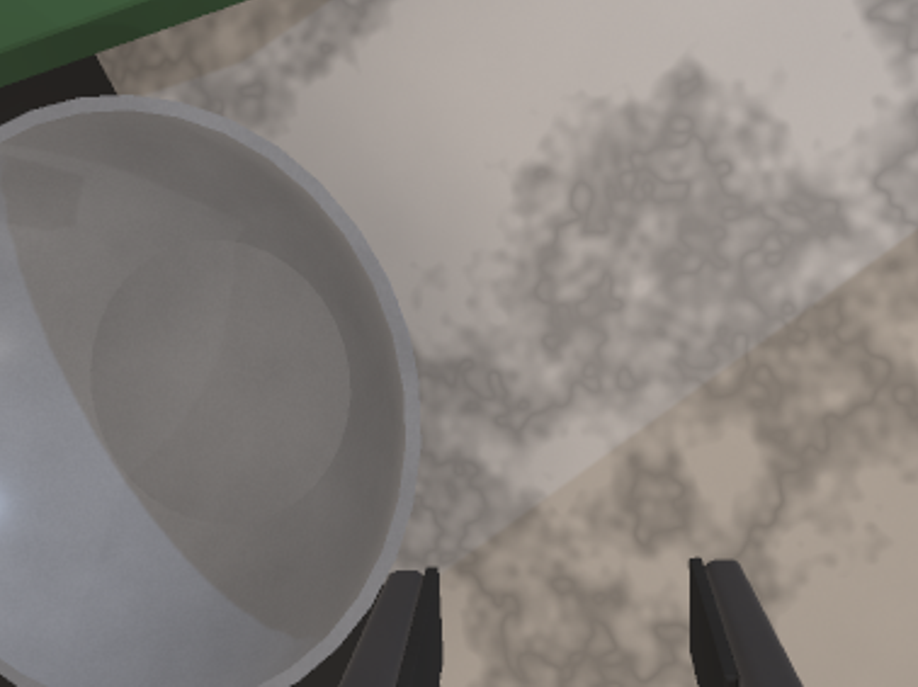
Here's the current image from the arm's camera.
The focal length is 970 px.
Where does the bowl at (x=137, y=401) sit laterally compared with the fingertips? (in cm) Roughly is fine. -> left 10 cm
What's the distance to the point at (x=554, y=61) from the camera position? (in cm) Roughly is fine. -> approximately 21 cm
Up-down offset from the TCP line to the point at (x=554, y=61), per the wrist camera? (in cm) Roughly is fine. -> up 8 cm
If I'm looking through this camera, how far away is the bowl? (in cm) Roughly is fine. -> approximately 23 cm
